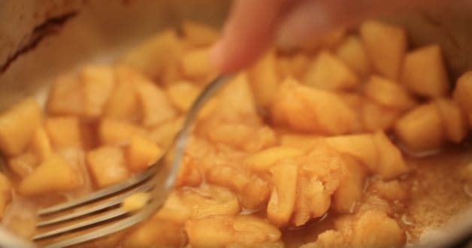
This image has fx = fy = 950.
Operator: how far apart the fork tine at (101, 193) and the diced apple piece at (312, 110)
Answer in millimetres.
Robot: roughly 82 mm
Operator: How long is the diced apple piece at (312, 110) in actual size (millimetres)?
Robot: roughly 30 mm
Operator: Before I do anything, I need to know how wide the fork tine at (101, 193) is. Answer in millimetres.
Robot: roughly 3 mm
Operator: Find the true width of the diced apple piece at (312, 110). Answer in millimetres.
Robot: roughly 16 mm
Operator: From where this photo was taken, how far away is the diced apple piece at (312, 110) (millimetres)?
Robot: roughly 346 mm
